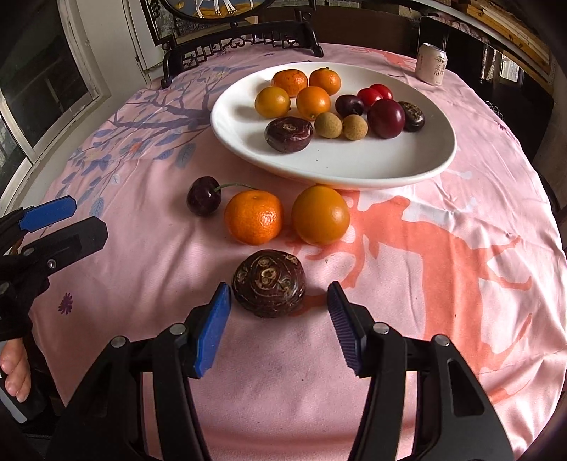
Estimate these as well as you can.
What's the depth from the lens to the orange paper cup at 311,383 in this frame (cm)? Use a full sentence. I don't see the orange paper cup anywhere in the frame.
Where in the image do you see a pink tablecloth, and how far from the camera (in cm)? 443,248, 12.9 centimetres
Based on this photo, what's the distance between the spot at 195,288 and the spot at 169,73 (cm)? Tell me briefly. ~54.7 centimetres
